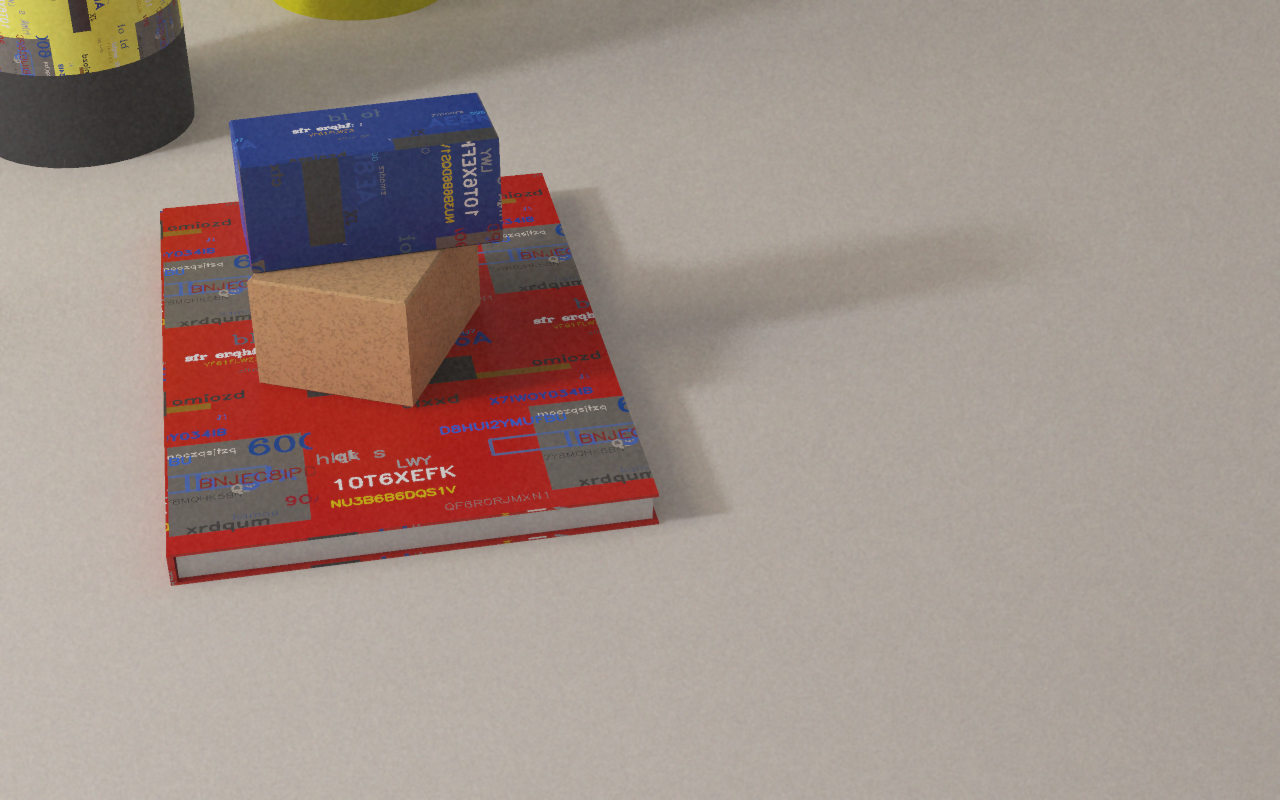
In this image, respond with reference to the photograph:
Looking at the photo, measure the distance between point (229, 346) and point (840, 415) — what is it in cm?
20.4

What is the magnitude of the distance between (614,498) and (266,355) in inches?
5.01

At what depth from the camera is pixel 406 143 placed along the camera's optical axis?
607 millimetres

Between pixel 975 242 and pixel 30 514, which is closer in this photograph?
pixel 30 514

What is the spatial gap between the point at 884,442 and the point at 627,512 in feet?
0.30

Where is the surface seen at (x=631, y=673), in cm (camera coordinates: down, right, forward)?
(7.5, -0.2, 53.8)

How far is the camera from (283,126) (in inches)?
24.28

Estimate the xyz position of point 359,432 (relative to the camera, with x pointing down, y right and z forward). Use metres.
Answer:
(0.010, -0.087, 0.613)

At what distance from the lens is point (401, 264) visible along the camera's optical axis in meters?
0.62

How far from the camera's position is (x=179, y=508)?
580 millimetres

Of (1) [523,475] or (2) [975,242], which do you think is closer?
(1) [523,475]

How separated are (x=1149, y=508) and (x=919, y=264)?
15.7 cm

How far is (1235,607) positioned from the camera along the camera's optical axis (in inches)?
22.12

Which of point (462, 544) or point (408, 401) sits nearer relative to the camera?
point (462, 544)

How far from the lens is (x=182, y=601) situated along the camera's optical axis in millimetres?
563

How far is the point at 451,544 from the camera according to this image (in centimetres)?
58.3

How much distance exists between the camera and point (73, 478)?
0.61 metres
